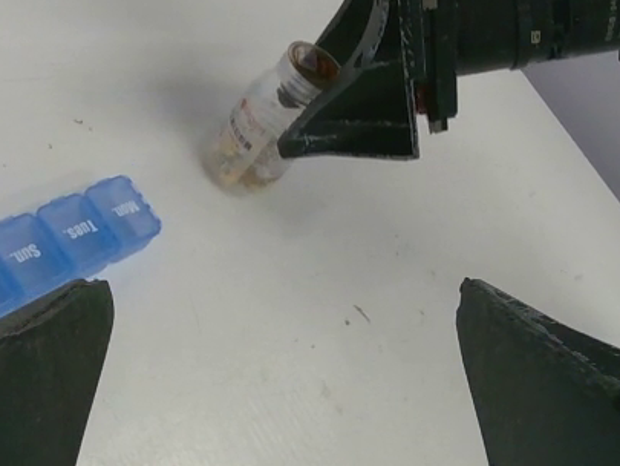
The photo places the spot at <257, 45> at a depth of 49.2cm.
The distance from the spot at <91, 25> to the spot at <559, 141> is 56.0cm.
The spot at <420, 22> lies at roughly 27.6cm from the camera.
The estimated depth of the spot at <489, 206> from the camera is 56.5cm.
